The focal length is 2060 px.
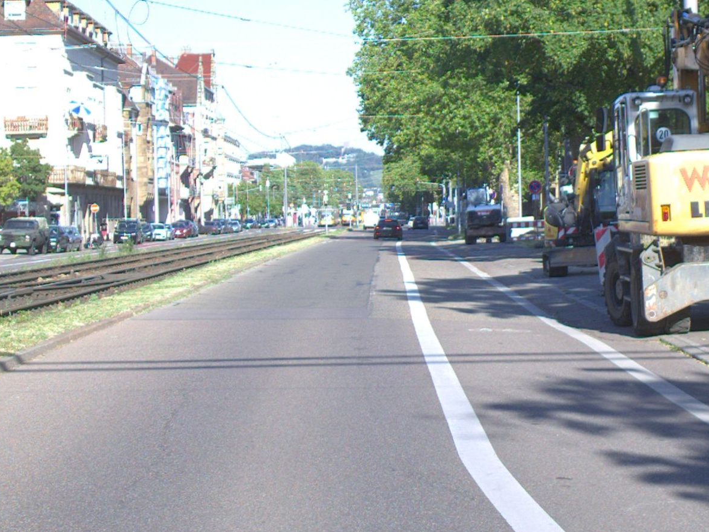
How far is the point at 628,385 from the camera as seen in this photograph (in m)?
19.8

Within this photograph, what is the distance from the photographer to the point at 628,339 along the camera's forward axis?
87.3 feet

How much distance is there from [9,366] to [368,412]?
5400 millimetres

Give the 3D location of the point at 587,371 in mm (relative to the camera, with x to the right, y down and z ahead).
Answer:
(2436, 1093, 21529)

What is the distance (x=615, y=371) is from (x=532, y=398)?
134 inches

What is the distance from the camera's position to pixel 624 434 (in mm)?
15398

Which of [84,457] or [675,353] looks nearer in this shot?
[84,457]

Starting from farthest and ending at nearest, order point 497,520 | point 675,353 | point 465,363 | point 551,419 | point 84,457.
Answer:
point 675,353 → point 465,363 → point 551,419 → point 84,457 → point 497,520

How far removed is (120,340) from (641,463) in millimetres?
13829

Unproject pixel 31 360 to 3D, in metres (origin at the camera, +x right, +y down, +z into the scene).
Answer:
(-3.47, 1.01, 22.13)

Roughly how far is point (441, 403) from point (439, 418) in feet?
5.00

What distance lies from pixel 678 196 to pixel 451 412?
9.35 m

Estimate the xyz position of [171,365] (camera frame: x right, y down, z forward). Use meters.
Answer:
(-1.98, 1.07, 22.24)

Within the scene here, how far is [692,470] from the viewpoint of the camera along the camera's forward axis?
43.3ft

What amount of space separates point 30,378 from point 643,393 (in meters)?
5.99

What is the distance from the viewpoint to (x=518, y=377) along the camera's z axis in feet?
67.9

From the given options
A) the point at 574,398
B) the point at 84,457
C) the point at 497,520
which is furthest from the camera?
the point at 574,398

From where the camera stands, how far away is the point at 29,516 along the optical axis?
11053mm

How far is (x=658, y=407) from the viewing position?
697 inches

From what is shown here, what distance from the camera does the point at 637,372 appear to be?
2134 centimetres

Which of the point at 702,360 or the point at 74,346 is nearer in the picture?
the point at 702,360

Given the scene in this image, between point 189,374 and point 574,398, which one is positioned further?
point 189,374

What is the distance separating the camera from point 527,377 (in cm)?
2047
